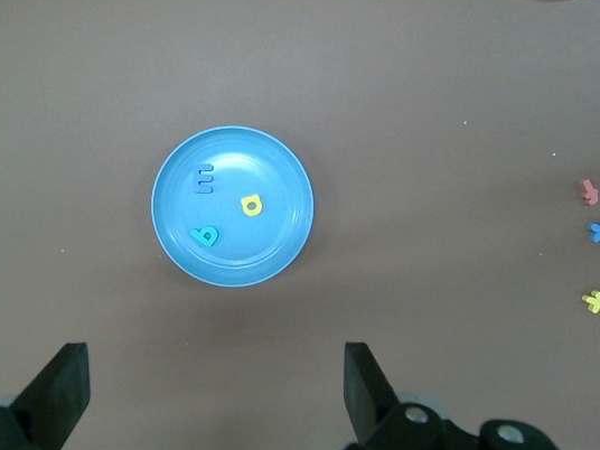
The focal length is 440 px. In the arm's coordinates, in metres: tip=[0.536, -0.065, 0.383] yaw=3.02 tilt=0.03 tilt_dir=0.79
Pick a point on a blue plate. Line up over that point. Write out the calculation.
Blue plate: at (233, 199)
Spot straight below the gripper: (243, 203)
Gap right in the image ≈ -0.013 m
Gap up in the image ≈ 0.005 m
Image right, in the arm's axes = (cos(yaw), sin(yaw)) = (cos(3.02), sin(3.02)) = (-0.993, 0.121)
Image up, in the arm's axes = (-sin(yaw), cos(yaw)) = (-0.121, -0.993)
Move = gap right · image right + gap up · image up = -0.013 · (-0.993, 0.121) + 0.005 · (-0.121, -0.993) = (0.012, -0.007) m
New position = tip + move = (0.536, -0.065) + (0.012, -0.007) = (0.548, -0.072) m
Distance to move = √(0.012² + (-0.007)²) = 0.014 m
Lined up before the move (within 0.02 m)? 0.014 < 0.02, so yes
